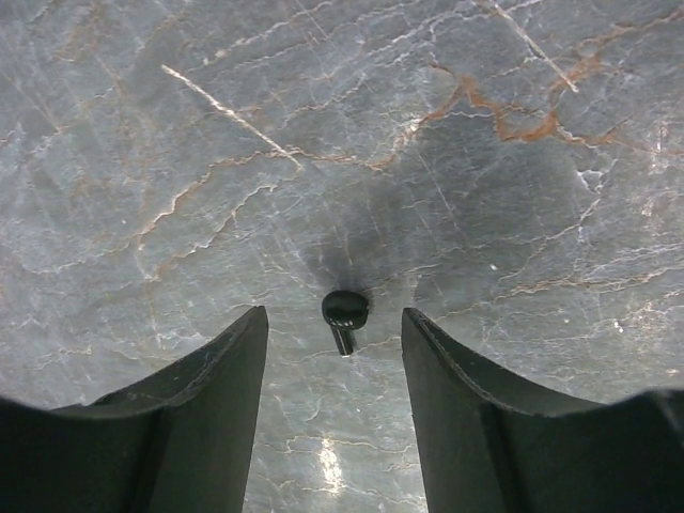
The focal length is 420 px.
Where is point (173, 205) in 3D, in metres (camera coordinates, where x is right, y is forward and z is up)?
(-0.074, 0.185, 0.023)

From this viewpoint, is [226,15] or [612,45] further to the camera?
[226,15]

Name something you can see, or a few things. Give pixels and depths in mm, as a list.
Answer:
- tabletop (160, 128): 172 mm

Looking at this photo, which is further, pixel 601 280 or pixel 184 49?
pixel 184 49

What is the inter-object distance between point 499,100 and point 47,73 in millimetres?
192

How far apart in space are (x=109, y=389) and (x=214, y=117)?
0.202 metres

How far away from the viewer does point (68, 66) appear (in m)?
0.179

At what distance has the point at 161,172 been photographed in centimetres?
18.1

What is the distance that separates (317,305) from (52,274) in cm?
17.3

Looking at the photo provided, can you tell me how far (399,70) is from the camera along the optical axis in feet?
0.420

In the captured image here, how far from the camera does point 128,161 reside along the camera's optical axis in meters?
0.186

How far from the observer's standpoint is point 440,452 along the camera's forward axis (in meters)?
0.093

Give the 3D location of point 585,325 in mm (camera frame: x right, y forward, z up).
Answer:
(80, 135, -22)

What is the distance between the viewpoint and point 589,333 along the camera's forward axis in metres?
0.135

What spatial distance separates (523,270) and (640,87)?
59 millimetres

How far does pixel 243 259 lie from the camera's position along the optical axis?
0.181 metres

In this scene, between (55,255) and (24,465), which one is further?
(55,255)

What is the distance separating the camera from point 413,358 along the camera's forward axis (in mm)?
124
